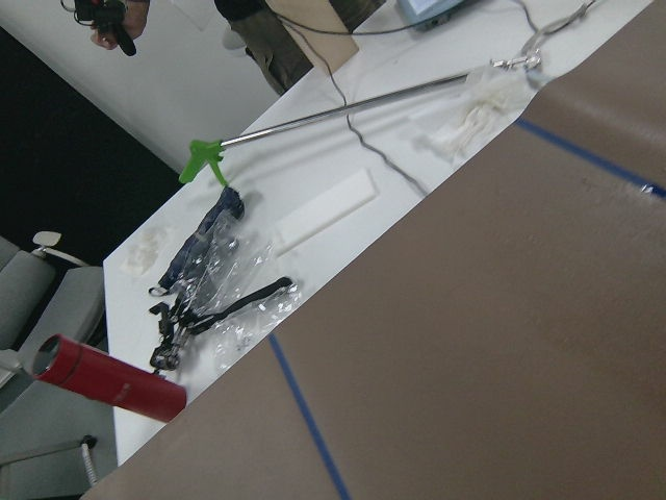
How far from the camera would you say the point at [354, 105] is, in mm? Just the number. 874
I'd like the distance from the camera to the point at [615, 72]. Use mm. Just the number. 520
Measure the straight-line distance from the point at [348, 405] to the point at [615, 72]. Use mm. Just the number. 455
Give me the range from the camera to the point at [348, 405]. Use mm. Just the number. 491
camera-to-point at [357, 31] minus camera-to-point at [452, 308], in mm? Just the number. 639
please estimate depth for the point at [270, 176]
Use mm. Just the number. 996
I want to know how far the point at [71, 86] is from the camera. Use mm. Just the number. 1908
